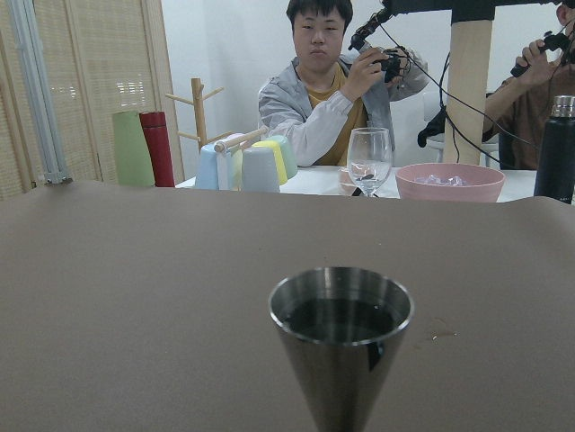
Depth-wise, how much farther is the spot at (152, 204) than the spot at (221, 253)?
0.193 metres.
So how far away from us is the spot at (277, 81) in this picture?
1.418 metres.
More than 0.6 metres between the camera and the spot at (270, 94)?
Yes.
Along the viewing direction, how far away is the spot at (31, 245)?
0.515 metres.
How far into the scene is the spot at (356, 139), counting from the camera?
0.700 metres.
